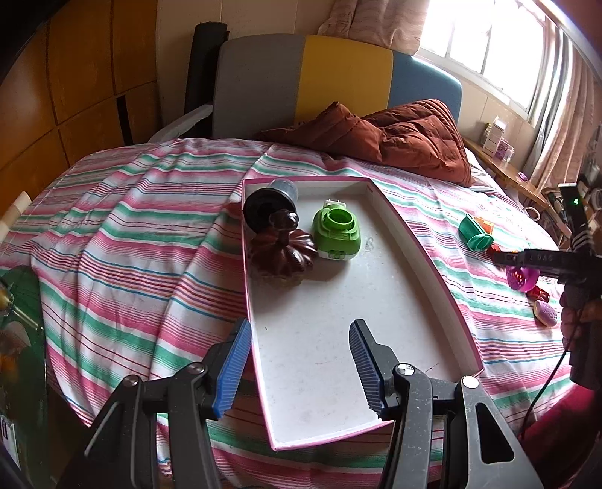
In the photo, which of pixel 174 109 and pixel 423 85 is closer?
pixel 423 85

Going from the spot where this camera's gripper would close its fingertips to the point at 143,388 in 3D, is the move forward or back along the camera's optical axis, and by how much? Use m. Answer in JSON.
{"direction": "back", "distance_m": 0.069}

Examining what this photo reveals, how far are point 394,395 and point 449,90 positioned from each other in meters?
1.205

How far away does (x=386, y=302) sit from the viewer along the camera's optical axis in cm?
21.9

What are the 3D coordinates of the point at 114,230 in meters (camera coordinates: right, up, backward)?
(-0.269, 0.048, -0.257)

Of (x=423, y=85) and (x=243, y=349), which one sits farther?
(x=423, y=85)

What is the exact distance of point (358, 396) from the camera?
15.8cm

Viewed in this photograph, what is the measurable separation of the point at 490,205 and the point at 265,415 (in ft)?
2.143

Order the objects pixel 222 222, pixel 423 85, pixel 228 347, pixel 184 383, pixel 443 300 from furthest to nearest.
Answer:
1. pixel 423 85
2. pixel 222 222
3. pixel 443 300
4. pixel 228 347
5. pixel 184 383

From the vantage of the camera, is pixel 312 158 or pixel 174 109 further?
pixel 174 109

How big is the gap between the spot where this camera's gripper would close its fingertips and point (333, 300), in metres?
0.092

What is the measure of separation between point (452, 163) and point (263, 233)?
0.516 m

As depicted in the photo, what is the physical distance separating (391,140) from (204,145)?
41.3cm

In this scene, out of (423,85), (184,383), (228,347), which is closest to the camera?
(184,383)

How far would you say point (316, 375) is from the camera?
0.169 metres

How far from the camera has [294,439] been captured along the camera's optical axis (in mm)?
133

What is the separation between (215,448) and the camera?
12.0cm

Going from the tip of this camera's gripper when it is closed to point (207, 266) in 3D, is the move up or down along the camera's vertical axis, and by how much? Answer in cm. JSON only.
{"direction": "up", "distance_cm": 3.1}

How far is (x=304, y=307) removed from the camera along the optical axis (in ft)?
0.686

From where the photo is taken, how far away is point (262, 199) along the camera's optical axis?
0.768 feet

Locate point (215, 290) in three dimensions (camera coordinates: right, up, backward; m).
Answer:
(-0.082, -0.027, -0.215)

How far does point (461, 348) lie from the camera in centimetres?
17.3

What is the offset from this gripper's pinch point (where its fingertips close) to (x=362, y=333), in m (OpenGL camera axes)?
(0.028, 0.004, 0.037)

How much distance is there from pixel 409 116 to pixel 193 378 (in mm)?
776

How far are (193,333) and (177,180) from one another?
28.5 centimetres

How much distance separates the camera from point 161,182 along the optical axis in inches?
13.35

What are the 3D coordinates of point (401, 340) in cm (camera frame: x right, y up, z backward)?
(9.6, -7.2, -19.3)
